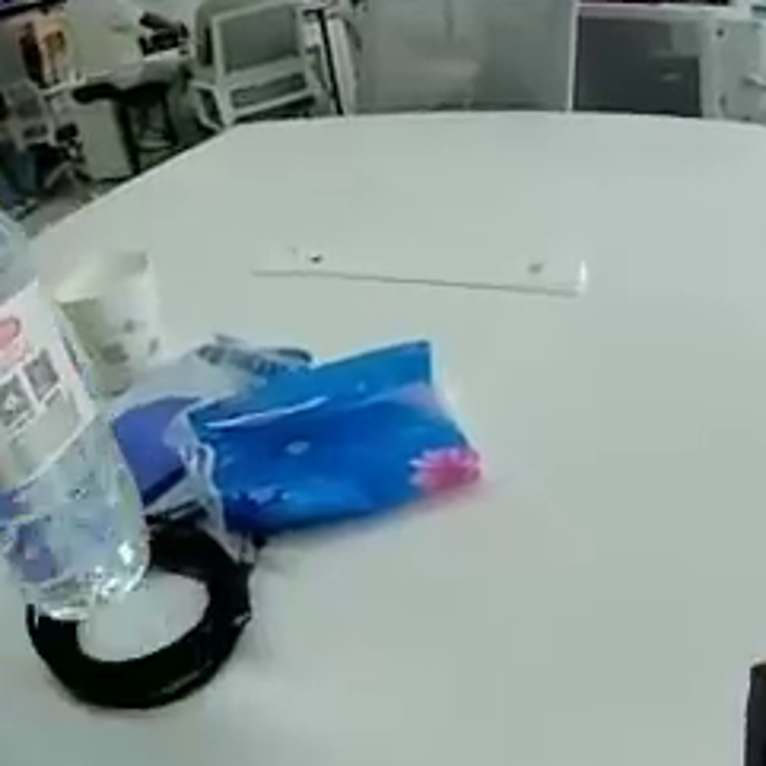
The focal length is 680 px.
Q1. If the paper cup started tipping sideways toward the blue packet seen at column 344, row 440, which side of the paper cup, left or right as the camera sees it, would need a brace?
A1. right

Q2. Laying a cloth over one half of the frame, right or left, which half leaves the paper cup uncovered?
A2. right

